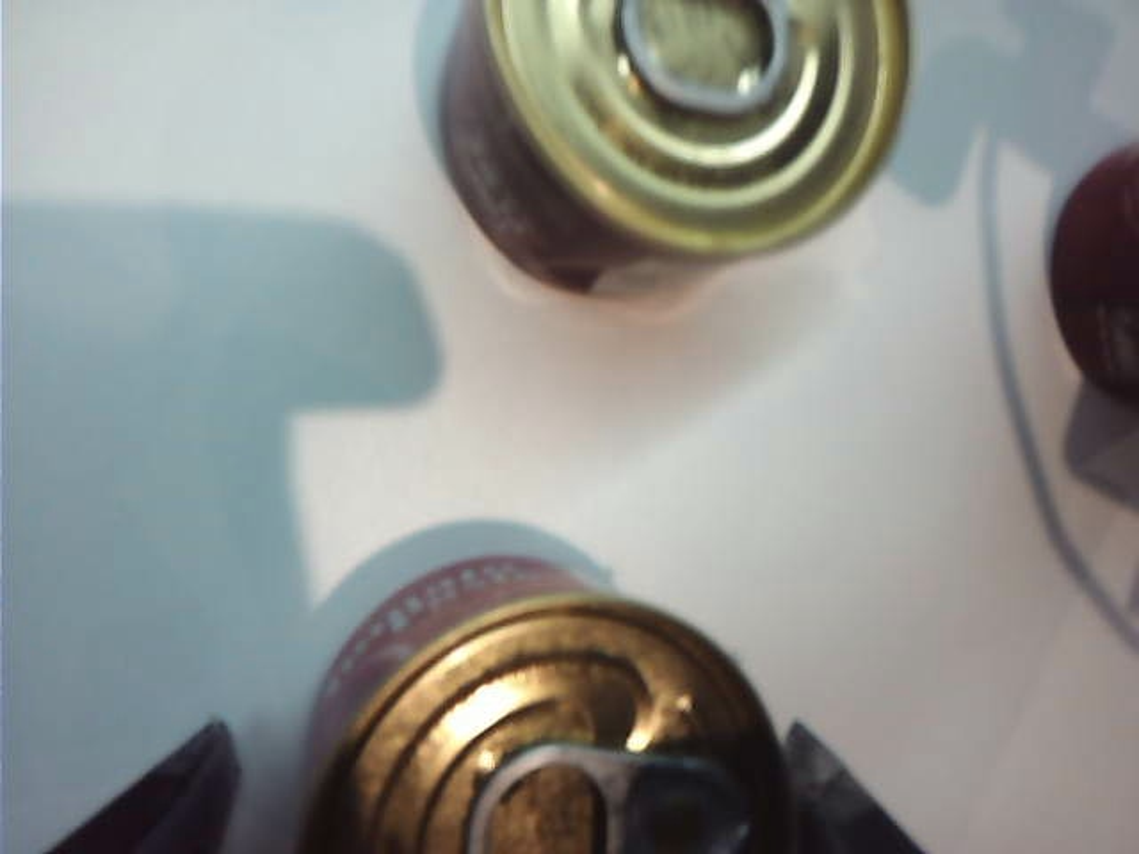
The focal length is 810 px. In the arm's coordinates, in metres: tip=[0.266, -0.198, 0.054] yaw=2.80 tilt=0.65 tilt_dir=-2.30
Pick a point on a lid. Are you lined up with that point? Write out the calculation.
Lid: at (550, 748)
Where the gripper would land if it went straight down: (505, 752)
Gap right in the image ≈ 0.003 m
Gap up in the image ≈ 0.003 m
Image right, in the arm's axes = (cos(yaw), sin(yaw)) = (cos(2.80), sin(2.80)) = (-0.942, 0.335)
Image up, in the arm's axes = (-sin(yaw), cos(yaw)) = (-0.335, -0.942)
Move = gap right × image right + gap up × image up = 0.003 × (-0.942, 0.335) + 0.003 × (-0.335, -0.942) = (-0.004, -0.002) m
New position = tip + move = (0.266, -0.198) + (-0.004, -0.002) = (0.262, -0.200) m
Distance to move = √((-0.004)² + (-0.002)²) = 0.004 m
Lined up (within 0.02 m)? 0.004 < 0.02, so yes
